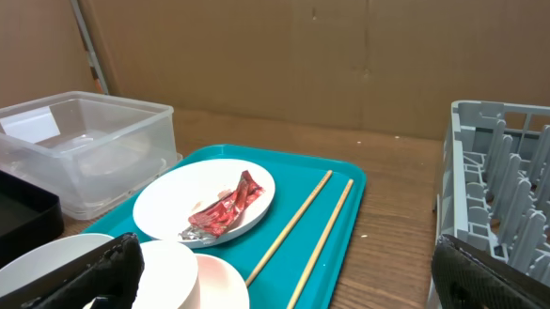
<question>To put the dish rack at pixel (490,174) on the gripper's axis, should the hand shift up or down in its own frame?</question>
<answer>Down</answer>
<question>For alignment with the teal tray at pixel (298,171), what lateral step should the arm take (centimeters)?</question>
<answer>Right 1.7 cm</answer>
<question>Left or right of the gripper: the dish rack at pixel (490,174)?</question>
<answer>Right</answer>
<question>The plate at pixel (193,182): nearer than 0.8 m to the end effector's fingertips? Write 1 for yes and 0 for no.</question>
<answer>1</answer>
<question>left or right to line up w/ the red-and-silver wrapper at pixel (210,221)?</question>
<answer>Left</answer>
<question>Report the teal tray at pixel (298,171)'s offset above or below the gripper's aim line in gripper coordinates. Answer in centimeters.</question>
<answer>Down 17.9 cm</answer>
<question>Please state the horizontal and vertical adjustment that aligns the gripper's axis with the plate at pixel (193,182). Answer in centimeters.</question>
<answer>Left 14.3 cm / down 18.2 cm</answer>
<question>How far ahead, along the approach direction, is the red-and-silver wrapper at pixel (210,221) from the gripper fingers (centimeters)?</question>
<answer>20.8 cm</answer>
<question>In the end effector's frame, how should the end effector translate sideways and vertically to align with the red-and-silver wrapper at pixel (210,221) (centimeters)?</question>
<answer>Left 8.9 cm / down 16.2 cm</answer>
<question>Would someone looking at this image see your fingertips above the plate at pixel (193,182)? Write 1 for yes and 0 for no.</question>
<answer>0</answer>
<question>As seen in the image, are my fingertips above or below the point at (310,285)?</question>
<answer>Above</answer>
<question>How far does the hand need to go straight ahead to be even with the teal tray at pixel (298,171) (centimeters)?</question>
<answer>35.1 cm</answer>
